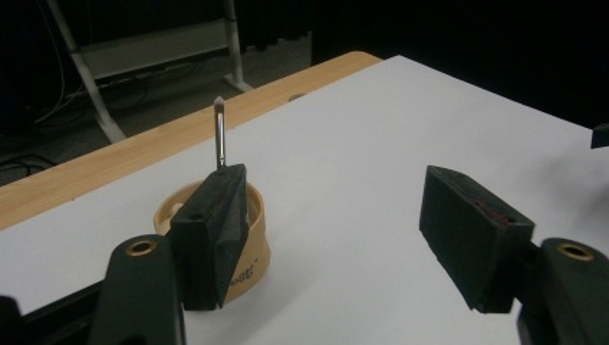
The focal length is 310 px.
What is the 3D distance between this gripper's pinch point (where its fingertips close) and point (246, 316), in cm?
18.0

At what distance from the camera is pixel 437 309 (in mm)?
256

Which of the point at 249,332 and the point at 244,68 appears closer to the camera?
the point at 249,332

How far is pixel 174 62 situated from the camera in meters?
1.995

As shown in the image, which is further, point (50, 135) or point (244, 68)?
point (244, 68)

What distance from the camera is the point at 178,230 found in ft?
0.224

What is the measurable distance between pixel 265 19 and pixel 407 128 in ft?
6.382

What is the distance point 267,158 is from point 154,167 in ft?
0.438

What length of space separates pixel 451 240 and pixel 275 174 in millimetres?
291

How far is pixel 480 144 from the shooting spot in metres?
0.420

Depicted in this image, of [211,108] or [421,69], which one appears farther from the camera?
[421,69]

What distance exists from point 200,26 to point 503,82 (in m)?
1.401

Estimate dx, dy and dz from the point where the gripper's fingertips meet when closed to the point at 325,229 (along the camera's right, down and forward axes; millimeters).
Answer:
(11, 49, 197)

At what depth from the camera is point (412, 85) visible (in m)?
0.535

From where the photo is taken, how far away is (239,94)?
1.860 metres

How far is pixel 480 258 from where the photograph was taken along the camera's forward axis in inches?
2.87

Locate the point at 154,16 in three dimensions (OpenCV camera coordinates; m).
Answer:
(-0.743, -0.771, 1.527)

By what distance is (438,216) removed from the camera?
9.1 cm

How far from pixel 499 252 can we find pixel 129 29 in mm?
1853

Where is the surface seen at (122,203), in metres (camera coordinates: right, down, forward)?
(-0.191, 0.032, 0.325)

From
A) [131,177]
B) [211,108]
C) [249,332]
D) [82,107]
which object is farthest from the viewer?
[82,107]

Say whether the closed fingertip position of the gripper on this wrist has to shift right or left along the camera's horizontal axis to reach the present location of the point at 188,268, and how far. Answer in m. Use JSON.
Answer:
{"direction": "left", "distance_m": 0.036}

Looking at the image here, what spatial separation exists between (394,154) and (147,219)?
0.964 feet

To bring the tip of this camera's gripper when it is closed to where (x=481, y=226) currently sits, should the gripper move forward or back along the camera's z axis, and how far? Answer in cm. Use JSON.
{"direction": "back", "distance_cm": 4.1}

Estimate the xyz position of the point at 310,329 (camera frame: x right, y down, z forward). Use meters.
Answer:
(0.005, 0.122, 0.241)

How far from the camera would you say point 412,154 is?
399 mm

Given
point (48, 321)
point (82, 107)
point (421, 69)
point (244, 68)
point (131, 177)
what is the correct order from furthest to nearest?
point (244, 68), point (82, 107), point (421, 69), point (131, 177), point (48, 321)
